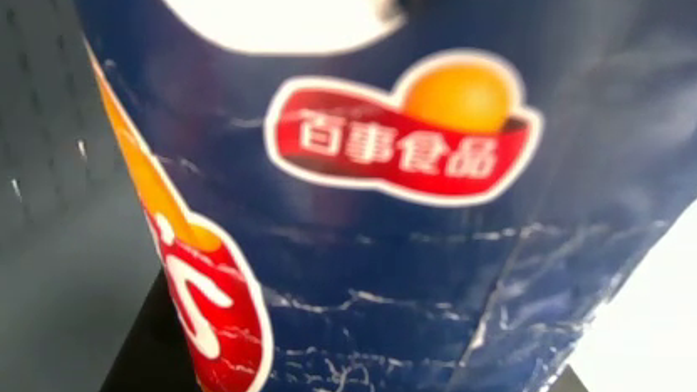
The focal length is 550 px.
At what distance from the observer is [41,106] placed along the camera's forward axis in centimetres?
29.6

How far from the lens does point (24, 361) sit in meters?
0.271

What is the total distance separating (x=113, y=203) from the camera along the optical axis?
1.182 ft

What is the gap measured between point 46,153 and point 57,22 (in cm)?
8.1

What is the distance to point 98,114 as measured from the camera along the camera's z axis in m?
0.339

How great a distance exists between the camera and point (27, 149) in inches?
11.89

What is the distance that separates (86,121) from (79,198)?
0.057 m

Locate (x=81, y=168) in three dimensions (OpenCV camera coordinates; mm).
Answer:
(-178, -19, 347)

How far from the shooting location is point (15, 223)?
0.319m

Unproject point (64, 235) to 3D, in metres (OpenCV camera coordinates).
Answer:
(-0.182, 0.025, 0.332)

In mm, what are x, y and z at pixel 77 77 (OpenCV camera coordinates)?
(-161, -71, 310)

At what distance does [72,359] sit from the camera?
10.98 inches

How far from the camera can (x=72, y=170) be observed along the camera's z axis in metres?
0.341

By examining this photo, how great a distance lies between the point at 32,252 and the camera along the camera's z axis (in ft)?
1.041
